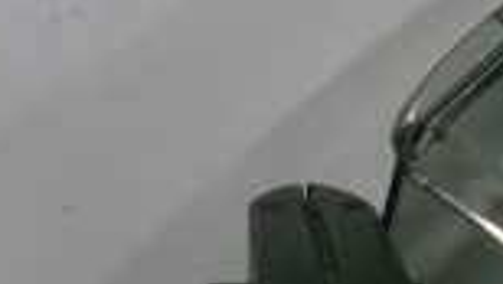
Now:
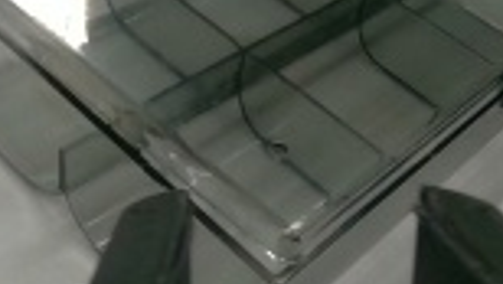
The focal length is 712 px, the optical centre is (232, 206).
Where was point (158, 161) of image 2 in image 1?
moved
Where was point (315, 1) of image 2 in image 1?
out of view
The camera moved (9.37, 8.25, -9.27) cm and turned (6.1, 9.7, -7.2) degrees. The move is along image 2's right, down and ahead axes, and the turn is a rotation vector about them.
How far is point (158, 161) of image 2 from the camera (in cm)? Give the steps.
In image 1: it moved, so can't triangulate
Depth by eye ~ 13.6 cm
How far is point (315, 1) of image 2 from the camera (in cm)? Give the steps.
In image 1: out of view, so can't triangulate
Depth by eye ~ 25.7 cm
